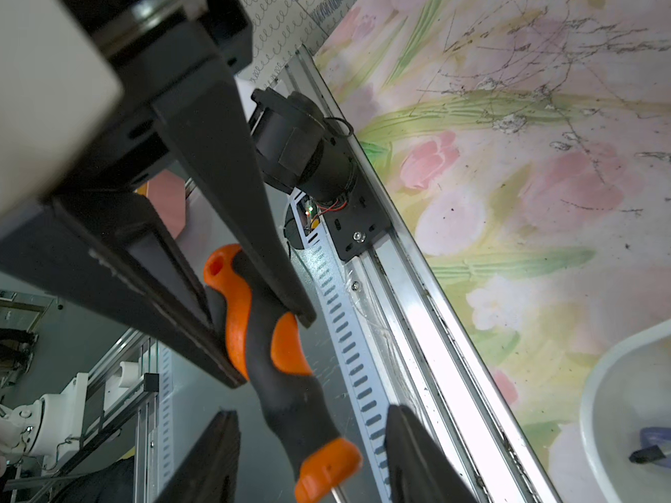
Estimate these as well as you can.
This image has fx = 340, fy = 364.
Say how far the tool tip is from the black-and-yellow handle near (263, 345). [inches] 1.0 in
